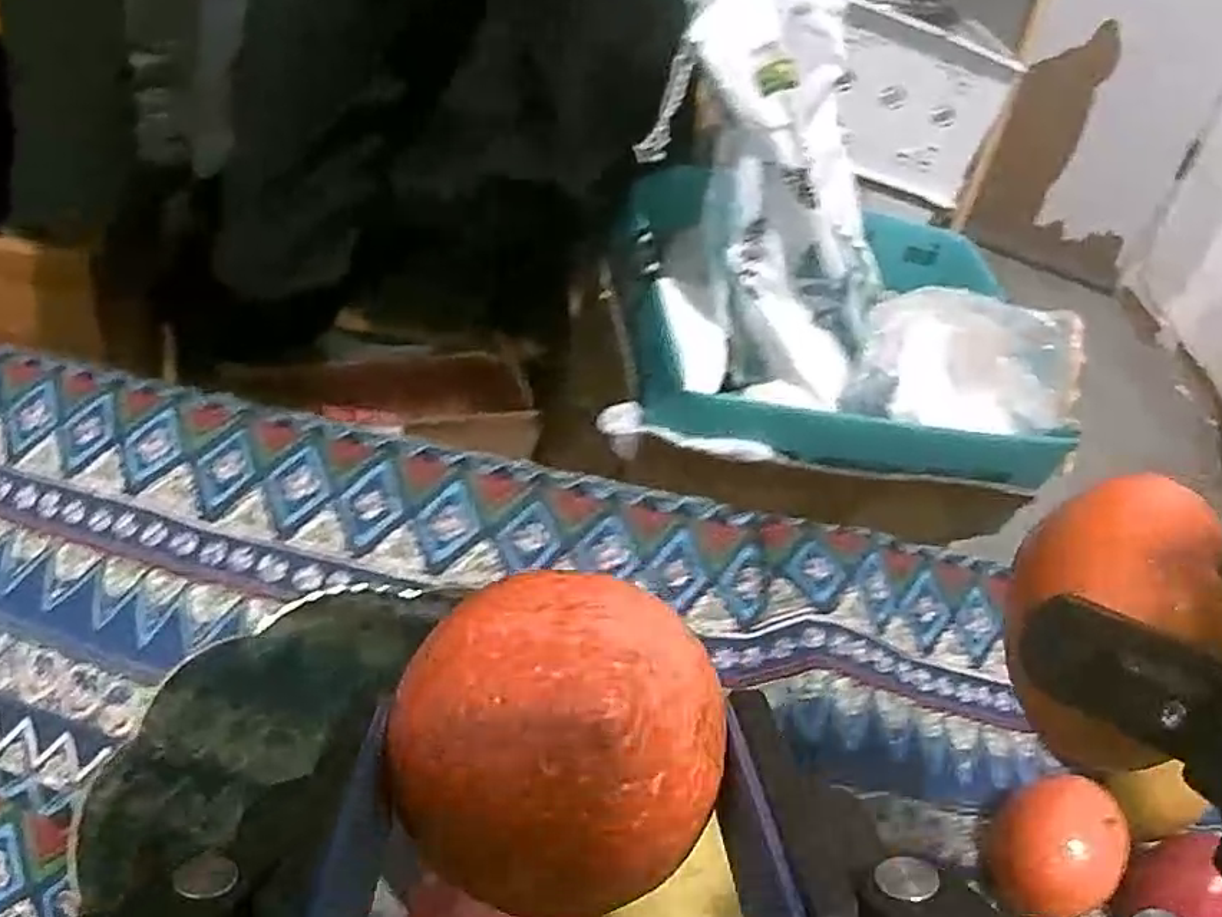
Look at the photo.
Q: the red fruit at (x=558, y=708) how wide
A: 1.6 inches
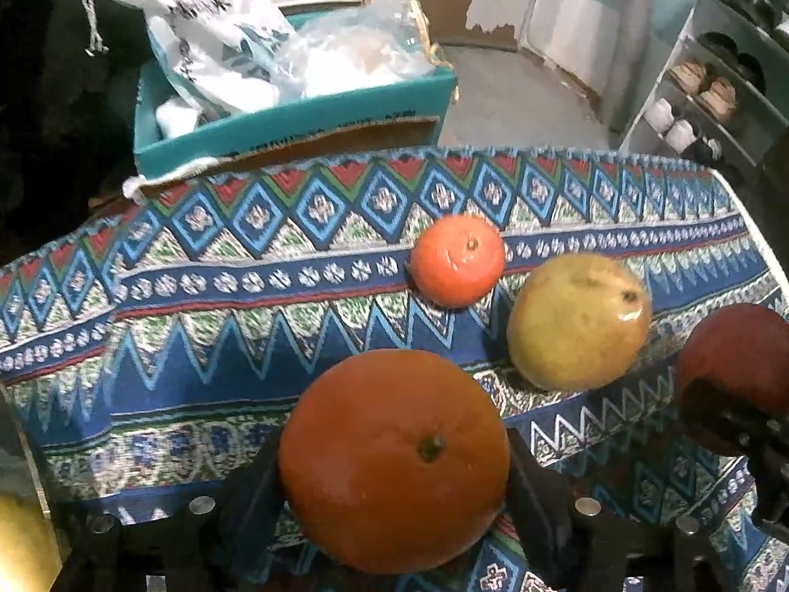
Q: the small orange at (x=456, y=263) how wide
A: 1.8 inches
